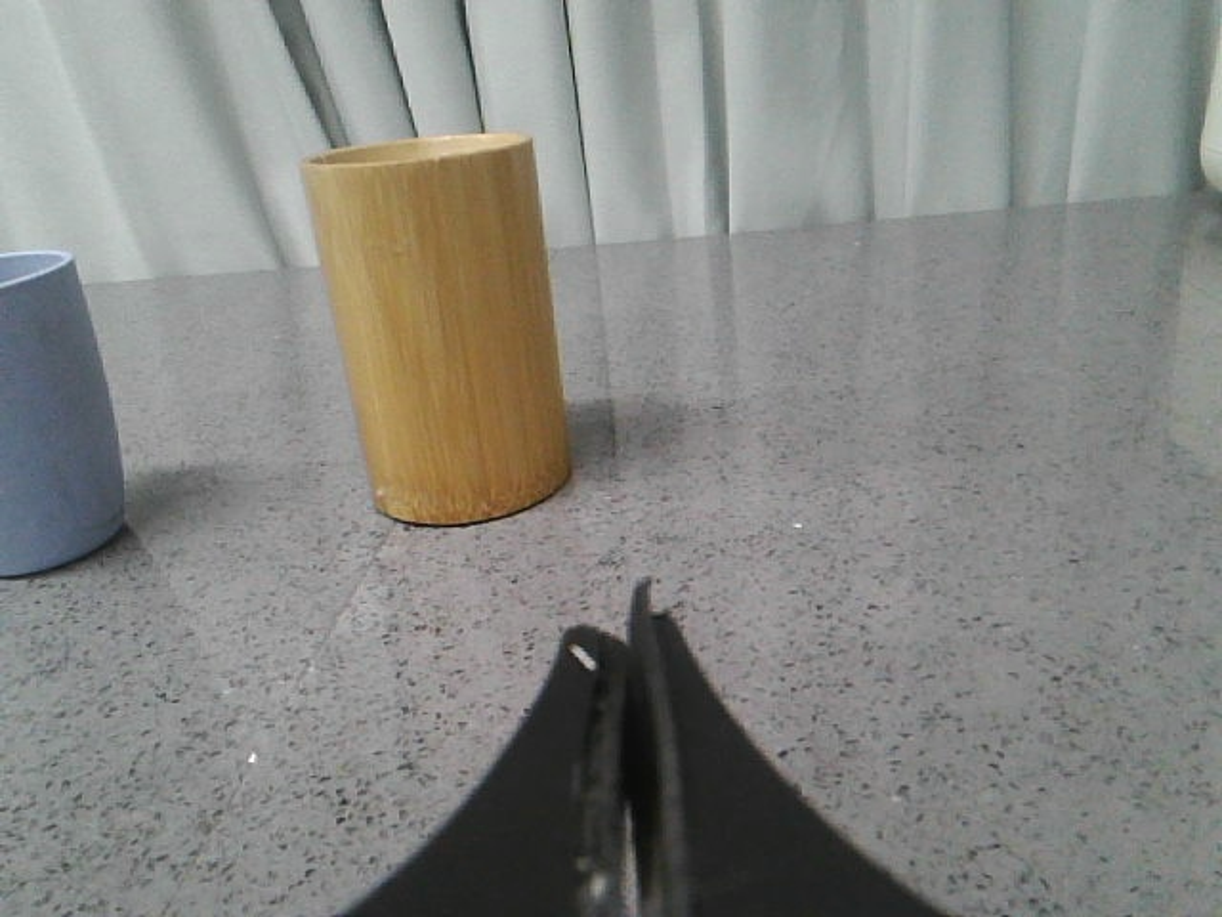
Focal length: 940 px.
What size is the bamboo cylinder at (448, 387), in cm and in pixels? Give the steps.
Physical span ≈ 15.0 cm
Edges: (414, 141), (467, 523)
Apparent span = √((467 - 414)² + (523 - 141)²) = 386 px
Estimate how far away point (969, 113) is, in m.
0.697
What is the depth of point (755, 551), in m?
0.311
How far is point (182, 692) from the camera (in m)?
0.274
